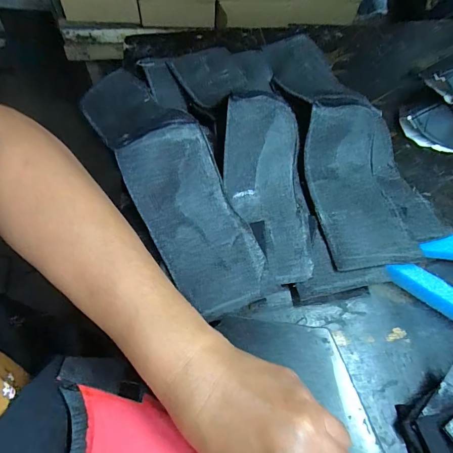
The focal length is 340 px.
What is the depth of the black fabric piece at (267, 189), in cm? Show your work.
Edges: (258, 94), (282, 285)
Physical size: about 20.0 cm
Size in pixels = sqrt((282 - 258)^2 + (285 - 94)^2) = 193 px
Distance from the camera = focal length * physical size / size in pixels = 340 * 20.0 / 193 = 35.2 cm
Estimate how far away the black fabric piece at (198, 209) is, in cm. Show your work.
Edges: (151, 132), (237, 309)
Physical size: about 19.7 cm
Size in pixels = sqrt((237 - 151)^2 + (309 - 132)^2) = 197 px
Distance from the camera = focal length * physical size / size in pixels = 340 * 19.7 / 197 = 34.0 cm
